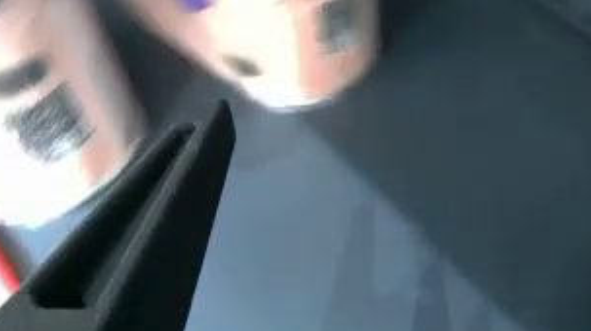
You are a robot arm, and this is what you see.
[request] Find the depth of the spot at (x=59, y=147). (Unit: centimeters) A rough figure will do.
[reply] 29
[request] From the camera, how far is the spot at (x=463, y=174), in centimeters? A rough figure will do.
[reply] 31
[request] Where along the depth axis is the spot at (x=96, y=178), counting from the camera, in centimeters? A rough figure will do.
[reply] 32
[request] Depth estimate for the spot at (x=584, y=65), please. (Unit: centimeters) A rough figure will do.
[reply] 33
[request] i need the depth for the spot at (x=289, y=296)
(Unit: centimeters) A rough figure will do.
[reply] 29
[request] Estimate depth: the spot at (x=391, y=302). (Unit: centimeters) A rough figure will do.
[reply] 28
